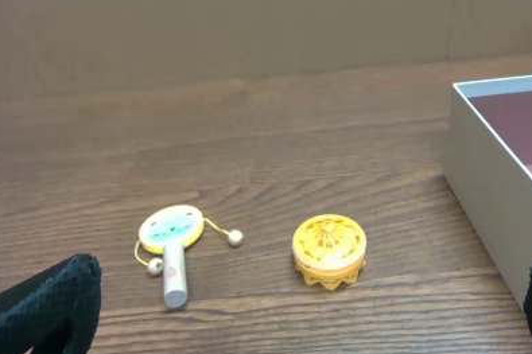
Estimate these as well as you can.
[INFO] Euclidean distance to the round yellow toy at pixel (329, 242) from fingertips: 0.215 meters
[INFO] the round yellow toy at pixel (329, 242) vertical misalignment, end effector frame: 0.137 meters down
